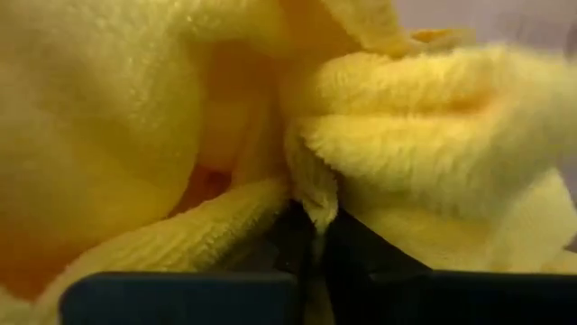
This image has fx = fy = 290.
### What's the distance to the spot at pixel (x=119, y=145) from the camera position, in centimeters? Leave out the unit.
9.7

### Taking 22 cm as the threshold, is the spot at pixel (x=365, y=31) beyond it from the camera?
no

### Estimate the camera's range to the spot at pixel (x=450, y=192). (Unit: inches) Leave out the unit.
3.0

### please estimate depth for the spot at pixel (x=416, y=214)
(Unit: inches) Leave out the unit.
3.4

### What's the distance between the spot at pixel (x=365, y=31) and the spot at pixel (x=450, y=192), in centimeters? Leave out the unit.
5.3

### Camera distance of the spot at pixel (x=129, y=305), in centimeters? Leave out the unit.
3.4

